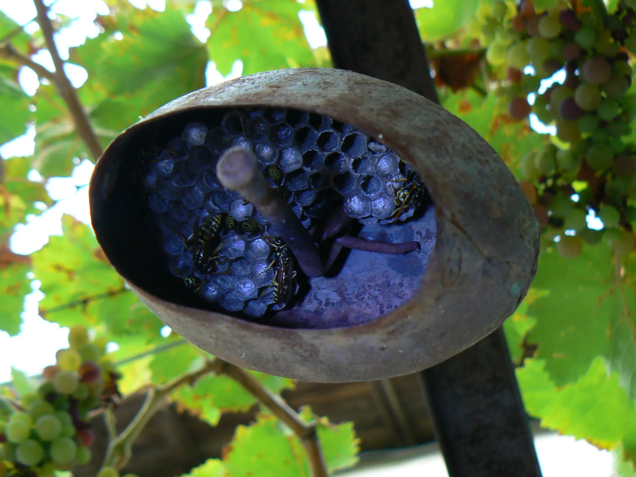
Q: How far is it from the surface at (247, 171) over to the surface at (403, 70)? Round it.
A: 4 in
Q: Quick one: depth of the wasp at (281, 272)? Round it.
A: 8 in
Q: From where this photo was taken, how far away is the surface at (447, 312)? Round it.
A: 7 in
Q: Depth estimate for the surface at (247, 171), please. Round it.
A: 6 in
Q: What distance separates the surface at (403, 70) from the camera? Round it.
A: 10 in
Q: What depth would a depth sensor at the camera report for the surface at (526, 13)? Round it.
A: 12 in
